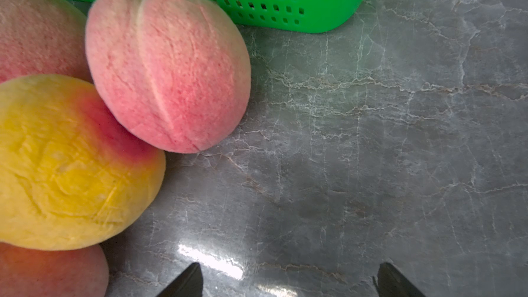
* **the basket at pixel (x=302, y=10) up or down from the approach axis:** up
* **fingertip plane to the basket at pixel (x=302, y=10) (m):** 0.079
